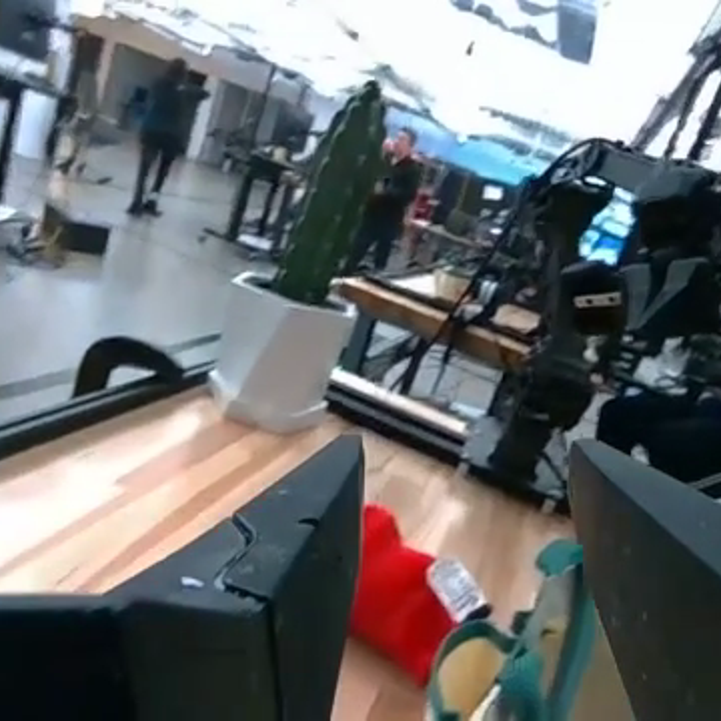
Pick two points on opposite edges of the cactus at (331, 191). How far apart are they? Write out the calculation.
Actual size ≈ 5.9 cm
Edges: (309, 182), (363, 204)
Size in pixels = √((363 − 309)² + (204 − 182)²) = 58 px
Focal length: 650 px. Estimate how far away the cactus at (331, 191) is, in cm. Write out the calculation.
Distance = focal length × actual size / size in pixels = 650 × 5.9 / 58 = 66.1 cm
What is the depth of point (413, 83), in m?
4.429
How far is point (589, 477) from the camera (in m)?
0.097
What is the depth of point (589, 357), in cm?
74.3
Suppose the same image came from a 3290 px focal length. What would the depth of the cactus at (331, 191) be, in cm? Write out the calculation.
Distance = focal length × actual size / size in pixels = 3290 × 5.9 / 58 = 334.7 cm
